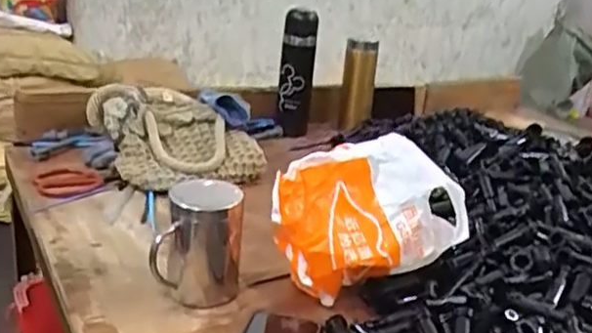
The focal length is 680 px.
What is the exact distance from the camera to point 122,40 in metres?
2.541

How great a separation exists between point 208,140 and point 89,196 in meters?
0.228

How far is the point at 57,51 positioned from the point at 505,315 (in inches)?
71.66

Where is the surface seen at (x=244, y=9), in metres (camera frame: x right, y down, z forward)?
(-0.204, -0.626, 2.713)

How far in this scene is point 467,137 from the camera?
1118mm

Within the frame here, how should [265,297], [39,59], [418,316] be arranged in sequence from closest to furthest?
[418,316]
[265,297]
[39,59]

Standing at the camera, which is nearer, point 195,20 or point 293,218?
point 293,218

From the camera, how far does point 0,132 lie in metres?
2.230

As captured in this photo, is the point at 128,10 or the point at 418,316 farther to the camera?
the point at 128,10

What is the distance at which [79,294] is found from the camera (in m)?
0.728

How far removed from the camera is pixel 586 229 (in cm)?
84.8

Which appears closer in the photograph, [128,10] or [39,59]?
[39,59]

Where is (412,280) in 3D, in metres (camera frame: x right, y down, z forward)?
(0.132, 0.129, 0.766)

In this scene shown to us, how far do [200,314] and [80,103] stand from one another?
496 mm

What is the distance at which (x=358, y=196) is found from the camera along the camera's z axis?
723mm

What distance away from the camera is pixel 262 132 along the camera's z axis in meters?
1.262

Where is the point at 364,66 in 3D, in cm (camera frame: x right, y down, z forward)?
(12.9, -18.6, 126.9)

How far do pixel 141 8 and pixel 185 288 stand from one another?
1.959 m

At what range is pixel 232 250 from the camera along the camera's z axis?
754 millimetres

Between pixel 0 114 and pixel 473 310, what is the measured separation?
188.2 cm

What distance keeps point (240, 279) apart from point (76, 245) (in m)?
0.208

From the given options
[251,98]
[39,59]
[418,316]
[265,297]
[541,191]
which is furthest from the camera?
[39,59]

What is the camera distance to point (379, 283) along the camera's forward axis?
757 millimetres
